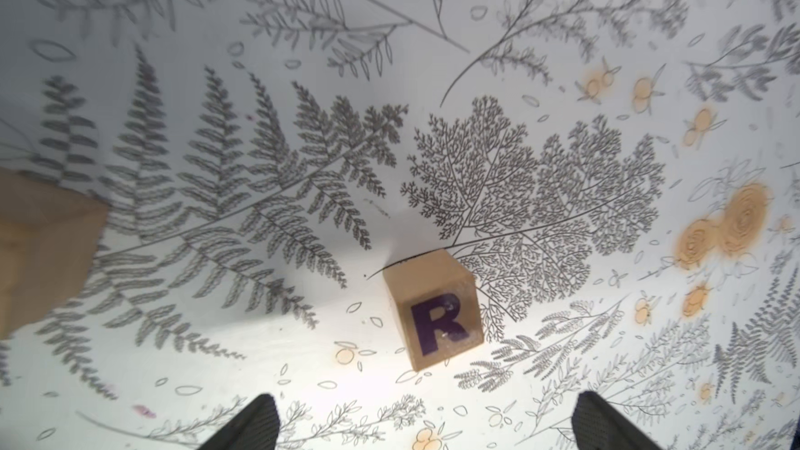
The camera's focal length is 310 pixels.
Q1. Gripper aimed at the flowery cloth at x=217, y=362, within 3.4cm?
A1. No

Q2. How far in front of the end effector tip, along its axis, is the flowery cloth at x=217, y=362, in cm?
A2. 2cm

